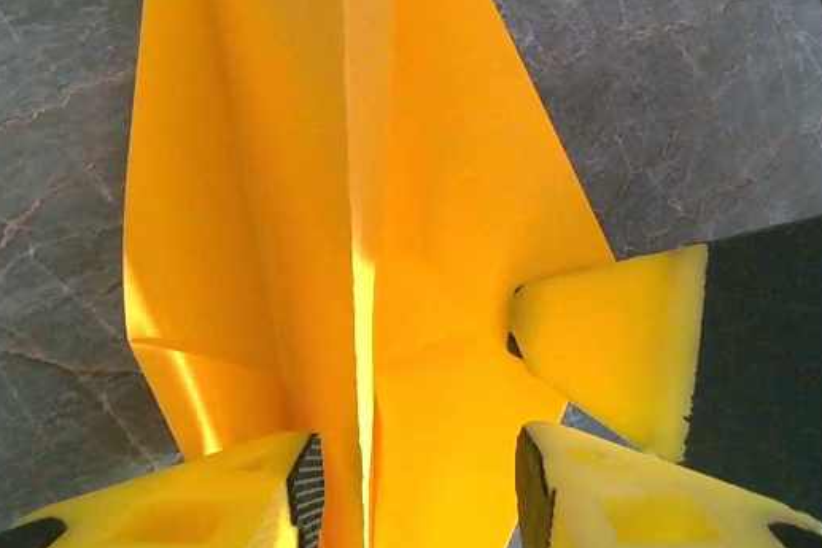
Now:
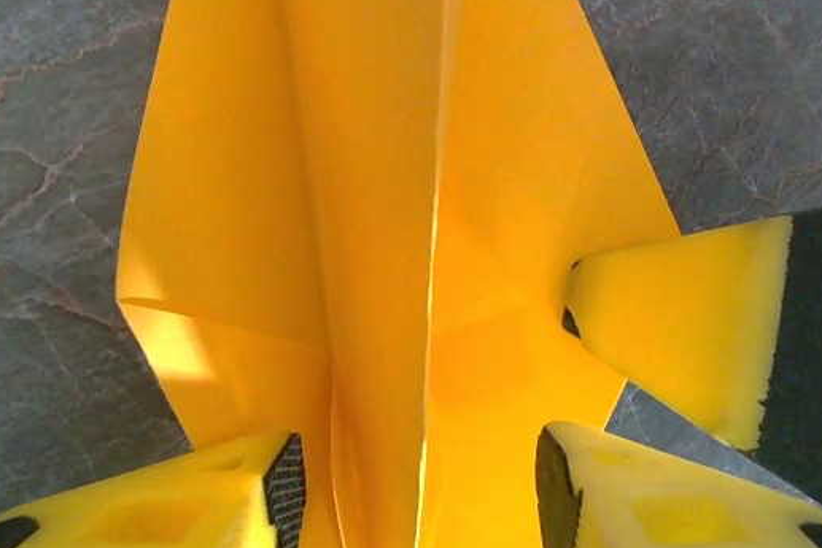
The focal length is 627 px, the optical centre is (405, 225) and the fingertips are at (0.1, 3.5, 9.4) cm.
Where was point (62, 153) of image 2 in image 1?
[20, 209]
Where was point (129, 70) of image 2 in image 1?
[82, 128]
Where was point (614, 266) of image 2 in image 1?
[551, 292]
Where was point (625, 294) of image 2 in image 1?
[562, 319]
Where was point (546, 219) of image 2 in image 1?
[488, 249]
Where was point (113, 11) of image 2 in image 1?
[65, 74]
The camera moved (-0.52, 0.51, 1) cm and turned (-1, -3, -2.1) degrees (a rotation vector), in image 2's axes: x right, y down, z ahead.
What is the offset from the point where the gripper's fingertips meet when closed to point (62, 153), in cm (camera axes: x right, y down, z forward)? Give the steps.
Match in image 1: (20, 209)
Lens distortion: small
With the camera's turn undone = (20, 209) rotated by (1, 3, 2.1) degrees = (65, 186)
Parallax in y = 186 - 153 = 33 px
Pixels from centre = 186 - 225 = -39 px
Depth = (focal length · move down - pixels from centre · move ahead) / parallax = (627 · 0.51 - (-39) · 1) / 33 = (319.77 - (-39)) / 33 = 358.77 / 33 = 10.9 cm
Right of the camera = (x - centre x) · depth / focal length = (62 - 405) · 10.9 / 627 = -6.0 cm
Down from the camera = (y - centre y) · depth / focal length = (153 - 225) · 10.9 / 627 = -1.3 cm
Offset = (right, down, depth) - fingertips = (-6.0, -1.3, 10.9) - (0.1, 3.5, 9.4) = (-6.1, -4.8, 1.5) cm
Between the fingers? no
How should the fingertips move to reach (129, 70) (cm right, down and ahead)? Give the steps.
Match in image 1: (82, 128)
Lens distortion: small
With the camera's turn undone = (82, 128) rotated by (1, 3, 2.1) degrees = (125, 108)
Parallax in y = 108 - 70 = 38 px
Pixels from centre = 108 - 225 = -117 px
Depth = (focal length · move down - pixels from centre · move ahead) / parallax = (627 · 0.51 - (-117) · 1) / 38 = (319.77 - (-117)) / 38 = 436.77 / 38 = 11.5 cm
Right of the camera = (x - centre x) · depth / focal length = (129 - 405) · 11.5 / 627 = -5.1 cm
Down from the camera = (y - centre y) · depth / focal length = (70 - 225) · 11.5 / 627 = -2.8 cm
Offset = (right, down, depth) - fingertips = (-5.1, -2.8, 11.5) - (0.1, 3.5, 9.4) = (-5.2, -6.3, 2.1) cm
Between the fingers? no
